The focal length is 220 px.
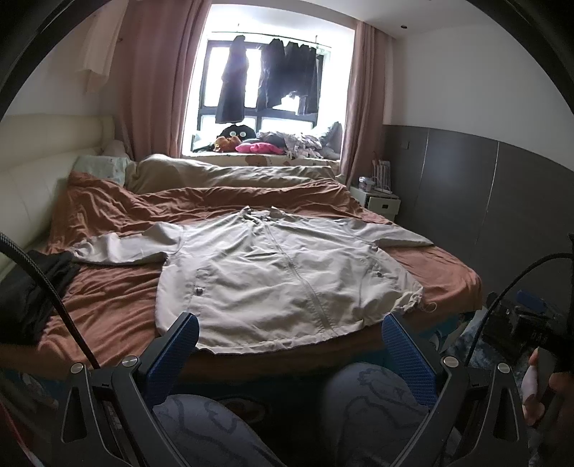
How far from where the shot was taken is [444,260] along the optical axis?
719mm

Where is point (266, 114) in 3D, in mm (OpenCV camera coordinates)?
(-289, -1722, 2427)

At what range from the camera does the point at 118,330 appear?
12.07 inches

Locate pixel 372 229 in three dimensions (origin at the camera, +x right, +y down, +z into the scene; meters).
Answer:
(0.368, -0.089, 0.920)

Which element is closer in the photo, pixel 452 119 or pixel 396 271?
pixel 396 271

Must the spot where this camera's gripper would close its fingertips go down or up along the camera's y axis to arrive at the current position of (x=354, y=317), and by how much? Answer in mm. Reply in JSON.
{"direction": "down", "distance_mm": 100}

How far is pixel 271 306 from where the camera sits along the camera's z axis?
16.79 inches

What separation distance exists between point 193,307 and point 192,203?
0.76 metres

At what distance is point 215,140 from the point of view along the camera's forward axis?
2.05 m

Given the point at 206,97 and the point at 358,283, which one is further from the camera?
the point at 206,97

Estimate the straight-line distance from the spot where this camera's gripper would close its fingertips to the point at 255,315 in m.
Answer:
0.29

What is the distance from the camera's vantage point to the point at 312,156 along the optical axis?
214.9cm

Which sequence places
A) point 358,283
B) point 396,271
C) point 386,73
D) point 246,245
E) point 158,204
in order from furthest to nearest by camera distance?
point 386,73
point 158,204
point 246,245
point 396,271
point 358,283

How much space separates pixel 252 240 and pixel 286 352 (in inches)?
17.22

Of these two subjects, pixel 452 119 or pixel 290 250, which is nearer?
pixel 290 250

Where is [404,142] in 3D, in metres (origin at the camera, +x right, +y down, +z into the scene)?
(1.160, -1.072, 1.792)

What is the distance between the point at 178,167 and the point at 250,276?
1065 mm

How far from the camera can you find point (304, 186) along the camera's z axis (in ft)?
3.98

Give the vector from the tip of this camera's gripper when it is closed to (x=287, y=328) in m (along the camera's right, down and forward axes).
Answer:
(-0.002, 0.108, 0.250)

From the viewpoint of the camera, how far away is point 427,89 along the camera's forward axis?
137.4 cm

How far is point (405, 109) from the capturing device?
5.546ft

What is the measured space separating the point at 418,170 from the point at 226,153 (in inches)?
70.88

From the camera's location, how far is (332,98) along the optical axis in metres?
2.18

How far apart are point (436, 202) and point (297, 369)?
1.86m

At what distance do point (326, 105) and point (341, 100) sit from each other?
30.2cm

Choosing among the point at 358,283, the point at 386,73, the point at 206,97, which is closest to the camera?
the point at 358,283

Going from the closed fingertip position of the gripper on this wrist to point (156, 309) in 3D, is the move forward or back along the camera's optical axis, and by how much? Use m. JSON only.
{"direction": "forward", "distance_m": 0.225}
